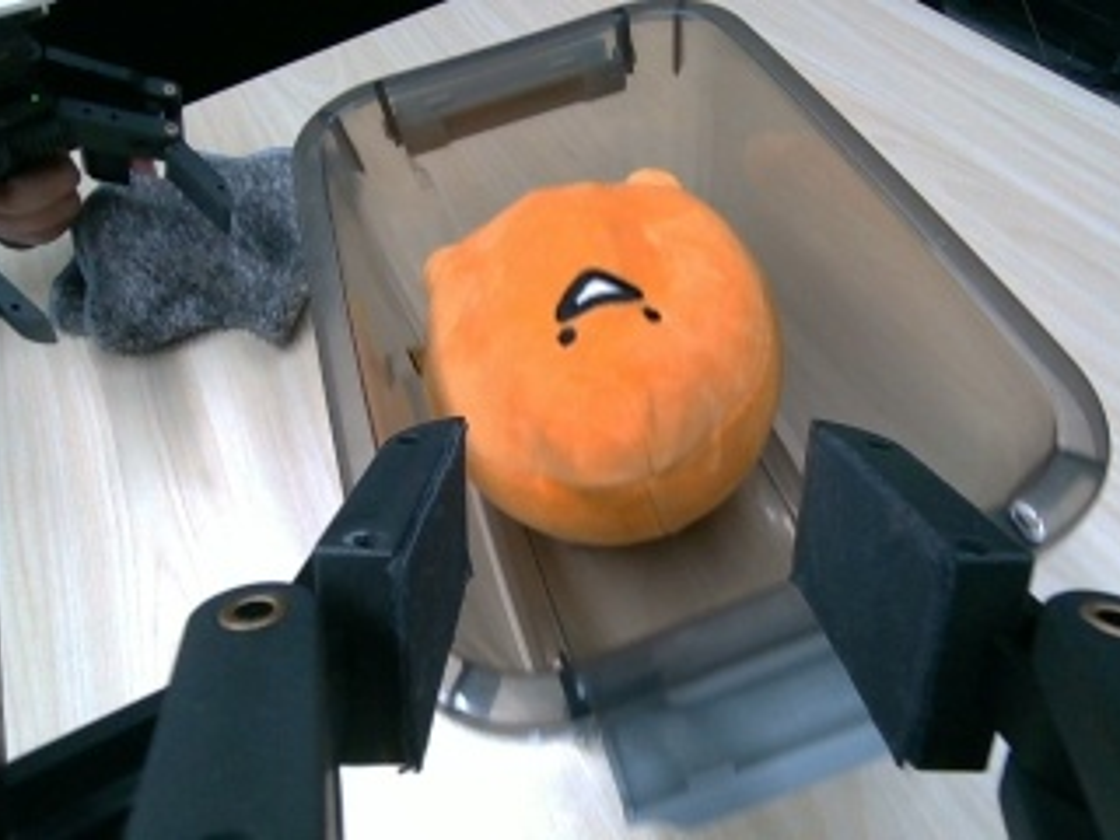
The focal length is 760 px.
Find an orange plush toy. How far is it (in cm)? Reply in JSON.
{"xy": [603, 344], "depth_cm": 21.9}
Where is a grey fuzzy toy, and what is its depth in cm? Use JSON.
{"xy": [169, 281], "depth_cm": 38.0}
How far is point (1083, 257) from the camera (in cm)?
35.1
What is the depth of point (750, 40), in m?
0.26
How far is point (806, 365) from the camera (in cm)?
32.5
